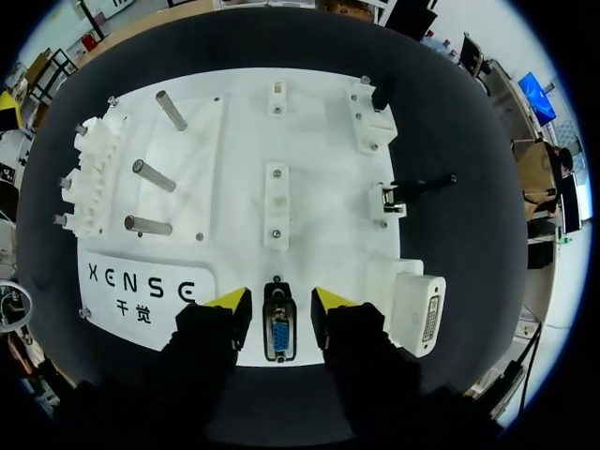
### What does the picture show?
It shows a white board with pegs and connectors on a dark surface, seen from above a two-fingered gripper.

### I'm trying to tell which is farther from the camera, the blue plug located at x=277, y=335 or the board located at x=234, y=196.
The board

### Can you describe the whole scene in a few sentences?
A wide-angle view looks down on a white board fitted with metal pegs, sockets and connectors, resting on a dark surface. Two dark gripper fingers with yellow tips reach in from the bottom, on either side of a connector with a blue face. Around the edges is a cluttered room with furniture and equipment.

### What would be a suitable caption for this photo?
A robotic gripper reaches toward a connector on a white test board.

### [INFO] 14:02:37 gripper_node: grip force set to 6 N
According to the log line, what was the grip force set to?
The grip force was set to 6 N.

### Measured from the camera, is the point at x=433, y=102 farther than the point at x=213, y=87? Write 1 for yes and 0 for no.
1

